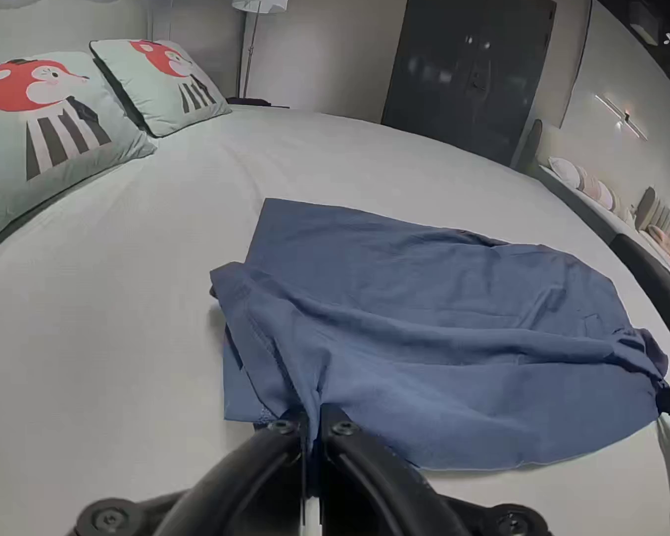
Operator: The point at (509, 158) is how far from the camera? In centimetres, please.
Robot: 253 cm
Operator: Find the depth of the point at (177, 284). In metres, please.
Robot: 0.23 m
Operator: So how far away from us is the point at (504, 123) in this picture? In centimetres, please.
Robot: 232 cm
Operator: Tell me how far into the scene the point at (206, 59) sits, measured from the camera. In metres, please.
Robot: 1.54 m
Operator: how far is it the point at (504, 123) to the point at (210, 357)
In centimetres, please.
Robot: 320 cm
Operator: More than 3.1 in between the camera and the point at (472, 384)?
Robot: Yes
